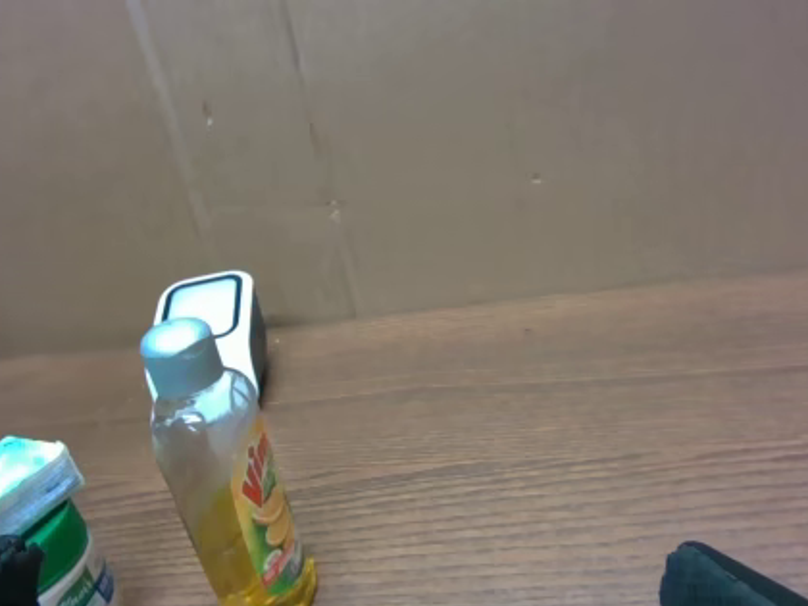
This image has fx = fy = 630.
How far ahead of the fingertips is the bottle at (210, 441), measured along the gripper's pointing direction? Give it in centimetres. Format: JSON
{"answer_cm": 14.9}
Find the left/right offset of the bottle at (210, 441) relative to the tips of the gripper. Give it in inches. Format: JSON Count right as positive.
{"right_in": -2.6}
